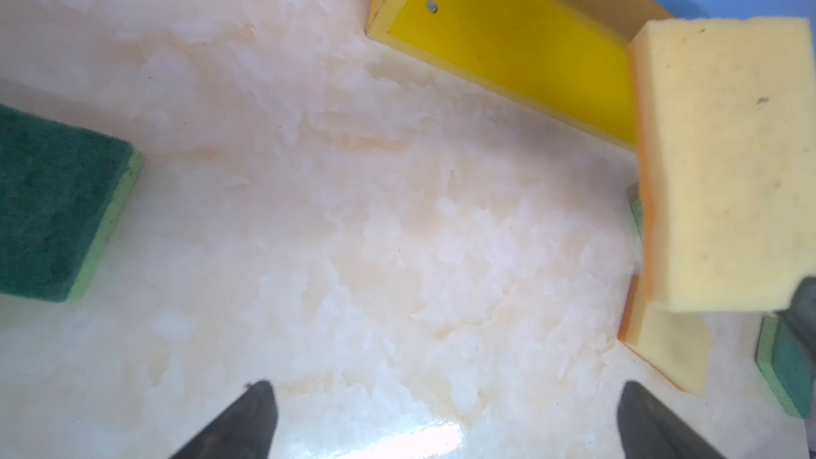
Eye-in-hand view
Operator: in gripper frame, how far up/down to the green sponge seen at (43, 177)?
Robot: The up/down move of the end effector in its own frame that lines it up with the green sponge seen at (43, 177) is 2.9 centimeters up.
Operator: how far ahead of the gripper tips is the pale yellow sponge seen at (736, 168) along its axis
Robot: Roughly 9.0 centimeters.
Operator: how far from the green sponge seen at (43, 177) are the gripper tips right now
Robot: Looks like 18.7 centimeters.
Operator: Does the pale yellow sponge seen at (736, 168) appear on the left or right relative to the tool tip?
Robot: Right, I think.
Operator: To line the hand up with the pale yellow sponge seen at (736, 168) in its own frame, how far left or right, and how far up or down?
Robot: Go 13.8 centimeters to the right and 2.6 centimeters up.
